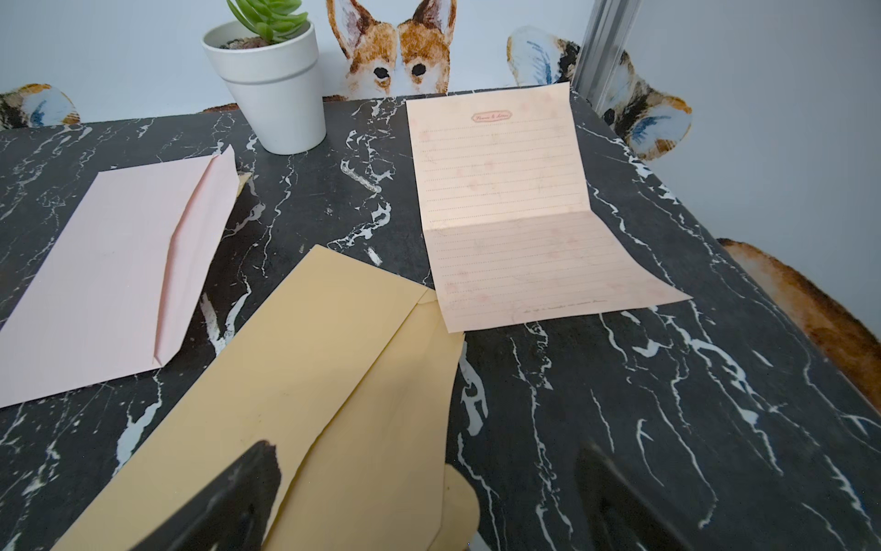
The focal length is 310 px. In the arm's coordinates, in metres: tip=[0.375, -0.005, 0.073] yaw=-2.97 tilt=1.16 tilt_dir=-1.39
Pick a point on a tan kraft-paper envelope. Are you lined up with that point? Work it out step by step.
Tan kraft-paper envelope: pixel (282, 377)
Where the gripper would land if lowered vertically: (431, 488)
Offset right in the picture ≈ -0.083 m
Offset up in the picture ≈ 0.049 m
Picture right, in the arm's axes = (cos(yaw), sin(yaw)) = (cos(-2.97), sin(-2.97)) = (-0.985, -0.171)
Picture up, in the arm's axes = (-sin(yaw), cos(yaw)) = (0.171, -0.985)
Move = offset right * picture right + offset up * picture up = -0.083 * (-0.985, -0.171) + 0.049 * (0.171, -0.985) = (0.090, -0.034) m
Goal = tip + move = (0.375, -0.005) + (0.090, -0.034) = (0.465, -0.039) m
Distance to move = sqrt(0.090^2 + (-0.034)^2) = 0.096 m
Lined up (within 0.02 m)? 0.096 >= 0.02, so no
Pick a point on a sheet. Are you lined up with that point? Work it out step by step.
Sheet: pixel (527, 259)
Where the gripper would land if lowered vertically: (431, 488)
Offset right in the picture ≈ 0.069 m
Offset up in the picture ≈ 0.130 m
Picture right, in the arm's axes = (cos(yaw), sin(yaw)) = (cos(-2.97), sin(-2.97)) = (-0.985, -0.171)
Picture up, in the arm's axes = (-sin(yaw), cos(yaw)) = (0.171, -0.985)
Move = offset right * picture right + offset up * picture up = 0.069 * (-0.985, -0.171) + 0.130 * (0.171, -0.985) = (-0.046, -0.140) m
Goal = tip + move = (0.375, -0.005) + (-0.046, -0.140) = (0.329, -0.145) m
Distance to move = sqrt((-0.046)^2 + (-0.140)^2) = 0.147 m
Lined up (within 0.02 m)? 0.147 >= 0.02, so no
